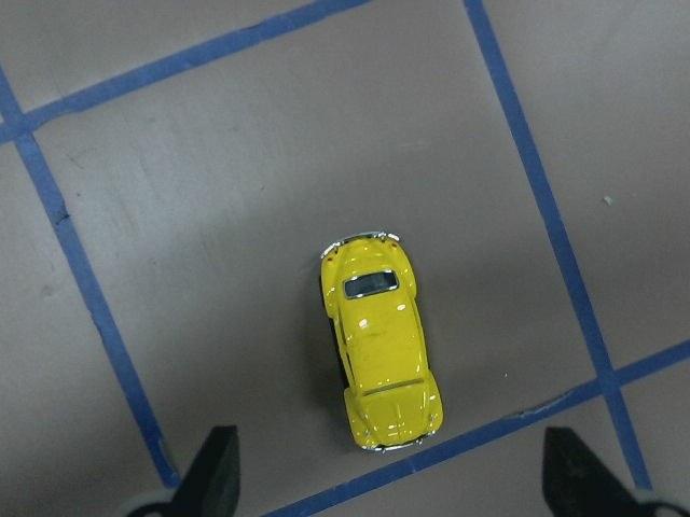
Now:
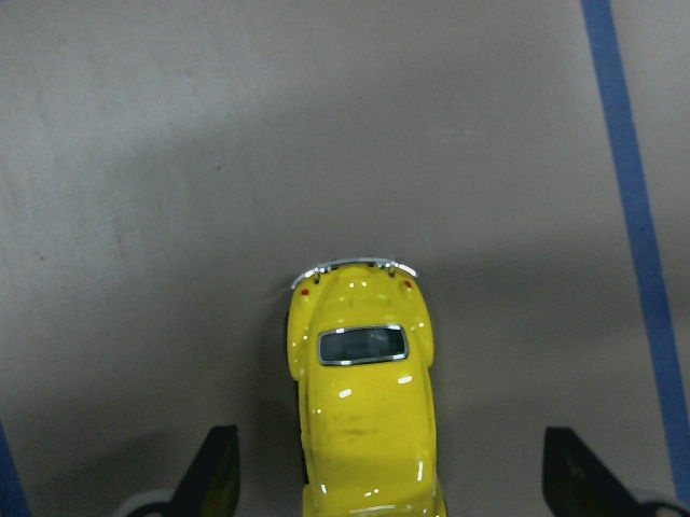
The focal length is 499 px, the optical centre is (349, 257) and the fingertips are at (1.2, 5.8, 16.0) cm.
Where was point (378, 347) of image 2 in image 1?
[380, 284]
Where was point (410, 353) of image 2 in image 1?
[400, 286]
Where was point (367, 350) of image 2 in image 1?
[373, 286]
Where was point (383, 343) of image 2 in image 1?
[382, 281]
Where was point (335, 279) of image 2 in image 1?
[348, 248]
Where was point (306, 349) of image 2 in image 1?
[335, 294]
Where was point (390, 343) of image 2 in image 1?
[387, 281]
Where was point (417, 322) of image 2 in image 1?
[403, 269]
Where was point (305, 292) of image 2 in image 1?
[330, 259]
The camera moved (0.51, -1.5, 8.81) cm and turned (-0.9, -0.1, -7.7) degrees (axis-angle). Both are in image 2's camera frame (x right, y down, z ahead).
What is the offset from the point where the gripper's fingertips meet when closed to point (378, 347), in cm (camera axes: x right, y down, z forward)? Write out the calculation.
In image 1: (380, 284)
Lens distortion: small
Corrected for the turn = (380, 284) rotated by (0.9, 0.1, 7.7) degrees = (377, 280)
Parallax in y = 280 - 347 = -67 px
Pixels from centre = 280 - 257 = 23 px
Depth = (focal length * move down - pixels from centre * move ahead) / parallax = (499 * (-1.5) - 23 * 8.81) / (-67) = (-748.5 - 202.63) / (-67) = -951.13 / (-67) = 14.2 cm
Right of the camera = (x - centre x) * depth / focal length = (378 - 349) * 14.2 / 499 = 0.8 cm
Down from the camera = (y - centre y) * depth / focal length = (347 - 257) * 14.2 / 499 = 2.6 cm
Offset = (right, down, depth) - fingertips = (0.8, 2.6, 14.2) - (1.2, 5.8, 16.0) = (-0.4, -3.2, -1.8) cm
Between the fingers? no
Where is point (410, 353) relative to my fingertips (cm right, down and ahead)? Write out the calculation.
In image 1: (400, 286)
Lens distortion: small
Corrected for the turn = (400, 286) rotated by (0.9, 0.1, 7.7) degrees = (397, 285)
Parallax in y = 285 - 353 = -68 px
Pixels from centre = 285 - 257 = 28 px
Depth = (focal length * move down - pixels from centre * move ahead) / parallax = (499 * (-1.5) - 28 * 8.81) / (-68) = (-748.5 - 246.68) / (-68) = -995.18 / (-68) = 14.6 cm
Right of the camera = (x - centre x) * depth / focal length = (410 - 349) * 14.6 / 499 = 1.8 cm
Down from the camera = (y - centre y) * depth / focal length = (353 - 257) * 14.6 / 499 = 2.8 cm
Offset = (right, down, depth) - fingertips = (1.8, 2.8, 14.6) - (1.2, 5.8, 16.0) = (0.6, -3.0, -1.4) cm
Between the fingers? no
